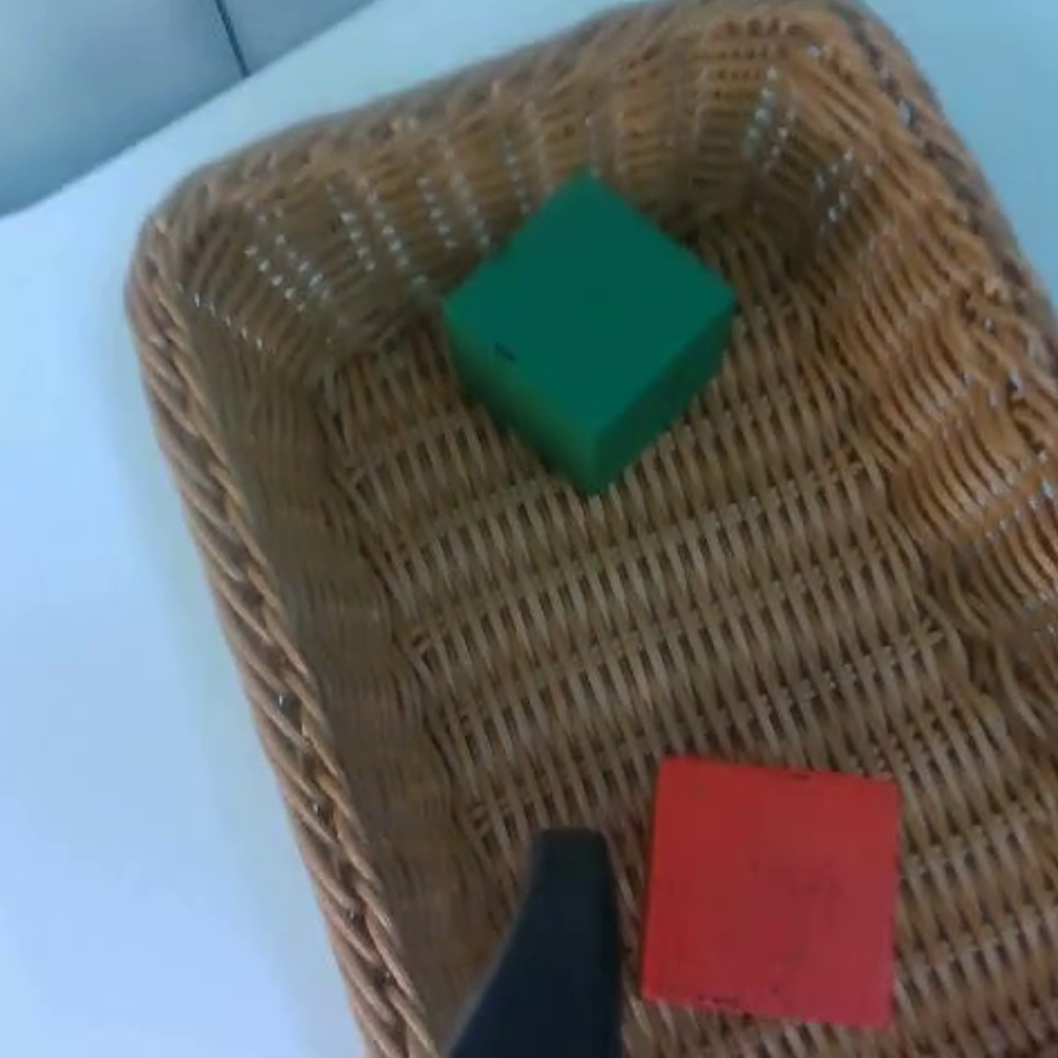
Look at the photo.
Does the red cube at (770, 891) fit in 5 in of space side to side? yes
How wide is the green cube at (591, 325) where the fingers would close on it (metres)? 0.066 m
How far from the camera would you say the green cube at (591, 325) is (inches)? 12.5 in
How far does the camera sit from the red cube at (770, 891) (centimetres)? 28.0 cm
